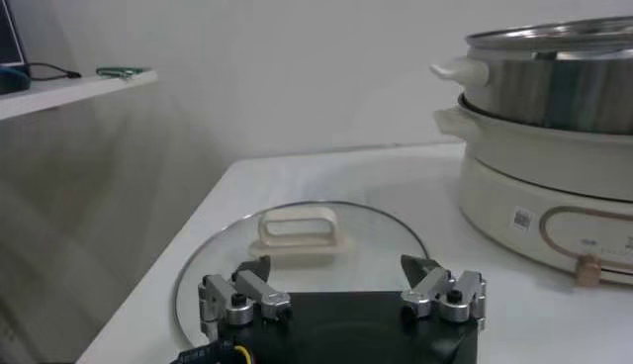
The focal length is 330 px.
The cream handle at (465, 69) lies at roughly 34 centimeters from the camera.
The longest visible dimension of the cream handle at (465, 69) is 6 centimeters.
